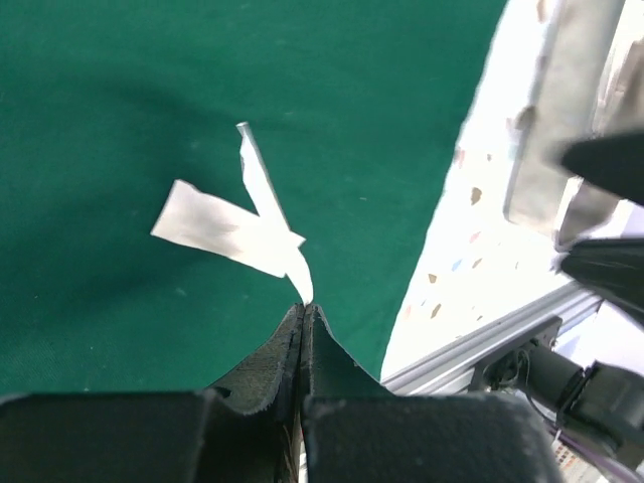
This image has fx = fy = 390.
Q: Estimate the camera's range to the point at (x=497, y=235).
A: I'd say 34 centimetres.
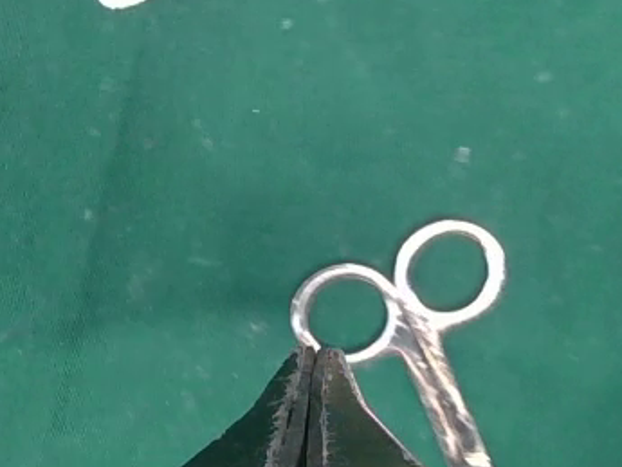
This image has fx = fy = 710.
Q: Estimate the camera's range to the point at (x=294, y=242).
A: I'd say 16 centimetres.
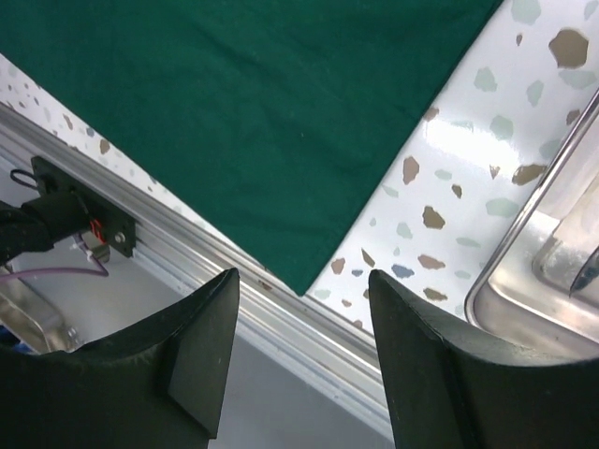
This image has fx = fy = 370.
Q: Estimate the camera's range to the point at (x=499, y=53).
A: I'd say 21 centimetres.
